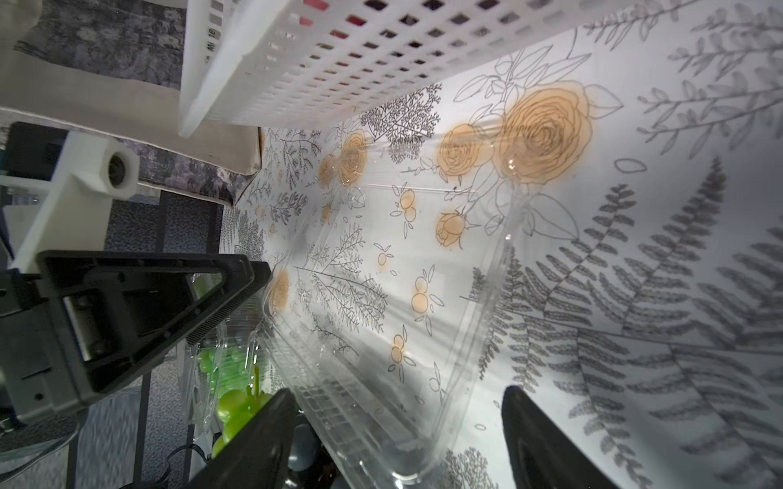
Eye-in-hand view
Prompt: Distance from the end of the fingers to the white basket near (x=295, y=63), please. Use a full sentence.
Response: Right now, the white basket near (x=295, y=63) is 0.133 meters from the gripper tips.

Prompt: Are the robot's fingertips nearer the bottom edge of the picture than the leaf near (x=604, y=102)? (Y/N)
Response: Y.

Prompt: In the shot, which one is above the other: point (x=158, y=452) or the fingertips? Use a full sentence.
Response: In the shot, the fingertips are above point (x=158, y=452).

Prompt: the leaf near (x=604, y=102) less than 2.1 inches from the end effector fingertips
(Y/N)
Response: N.

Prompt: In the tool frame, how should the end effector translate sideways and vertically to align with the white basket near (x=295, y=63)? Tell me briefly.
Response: Move 0.044 meters left and 0.101 meters up.

